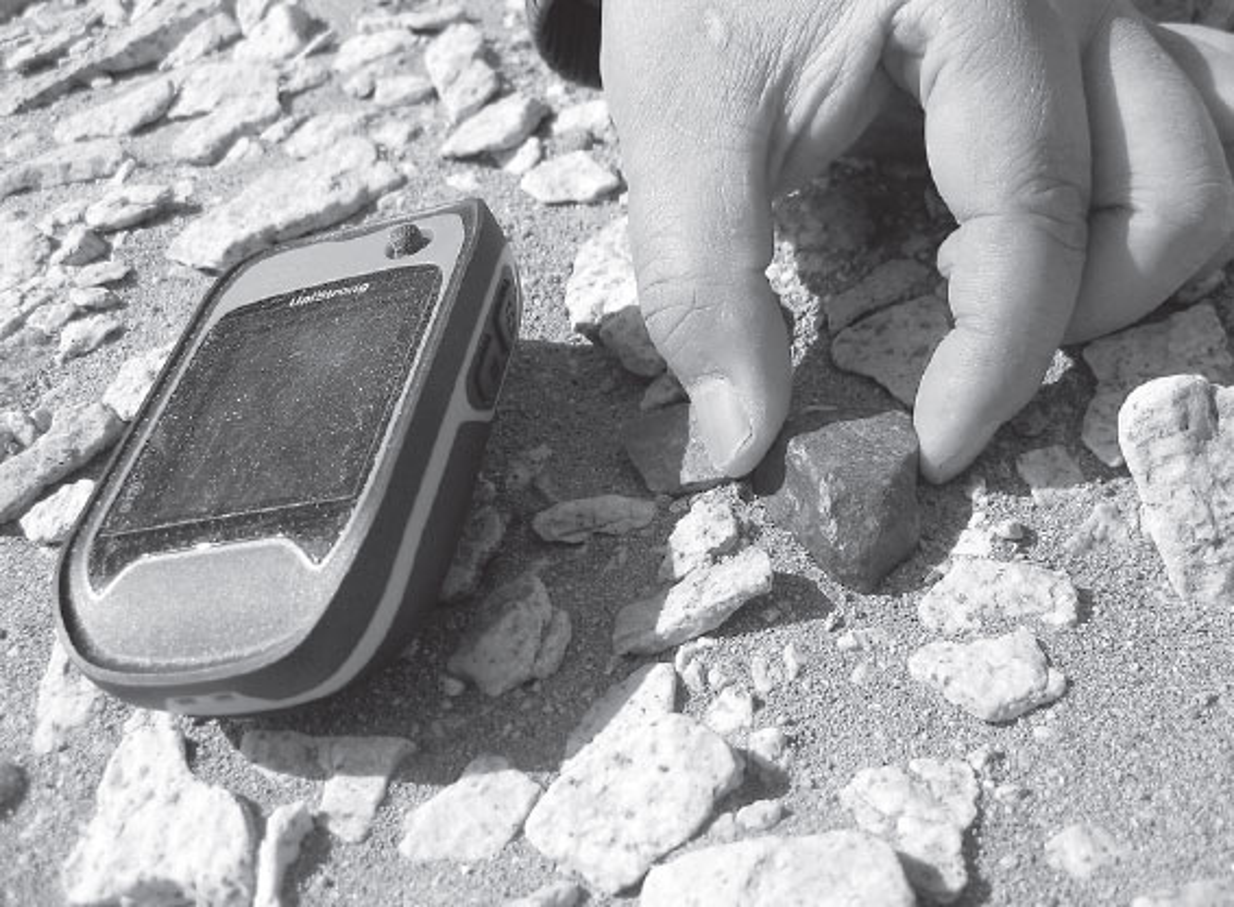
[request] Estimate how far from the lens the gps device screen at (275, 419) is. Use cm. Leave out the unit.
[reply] 39.6
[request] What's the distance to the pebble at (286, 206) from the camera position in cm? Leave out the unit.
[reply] 50.4
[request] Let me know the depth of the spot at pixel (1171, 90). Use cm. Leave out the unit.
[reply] 41.1
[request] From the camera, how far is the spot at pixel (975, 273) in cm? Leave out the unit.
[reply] 39.0
